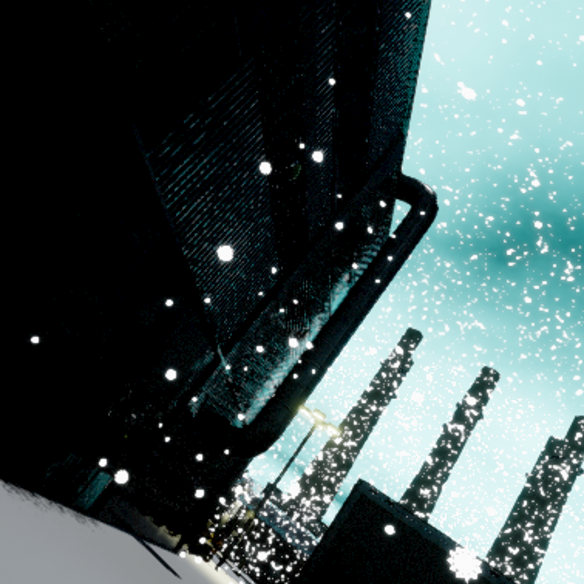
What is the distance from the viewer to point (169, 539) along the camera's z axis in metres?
16.8

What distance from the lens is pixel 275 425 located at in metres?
14.9

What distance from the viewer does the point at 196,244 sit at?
9856mm

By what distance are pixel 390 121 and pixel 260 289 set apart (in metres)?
7.00

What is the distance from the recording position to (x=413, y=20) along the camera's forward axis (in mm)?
14000

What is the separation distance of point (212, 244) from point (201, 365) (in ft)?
12.2

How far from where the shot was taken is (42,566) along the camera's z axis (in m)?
5.44

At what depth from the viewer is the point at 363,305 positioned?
56.2ft

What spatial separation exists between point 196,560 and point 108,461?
18.8 ft

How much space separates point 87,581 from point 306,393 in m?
9.86

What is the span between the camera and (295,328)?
58.3 ft

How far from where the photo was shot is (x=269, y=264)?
13349 millimetres

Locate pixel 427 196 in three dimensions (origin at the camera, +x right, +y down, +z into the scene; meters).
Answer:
(4.91, -3.55, 19.46)

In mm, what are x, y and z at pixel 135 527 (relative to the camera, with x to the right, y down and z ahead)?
(-4588, 6866, 13789)

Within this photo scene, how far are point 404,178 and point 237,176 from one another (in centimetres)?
1156

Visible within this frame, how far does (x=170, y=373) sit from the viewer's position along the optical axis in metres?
8.03

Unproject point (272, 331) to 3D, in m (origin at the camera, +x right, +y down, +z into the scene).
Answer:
(-0.69, 1.26, 15.93)
